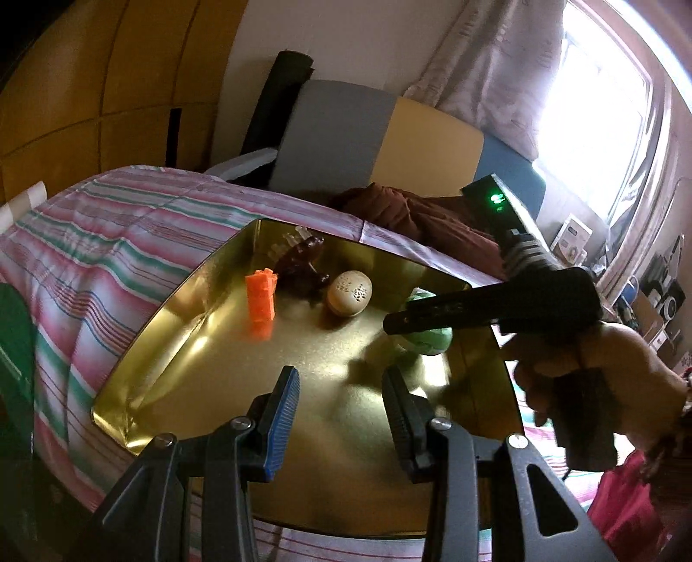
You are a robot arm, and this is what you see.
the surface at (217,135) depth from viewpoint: 44 inches
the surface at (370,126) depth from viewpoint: 33 inches
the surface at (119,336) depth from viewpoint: 7 inches
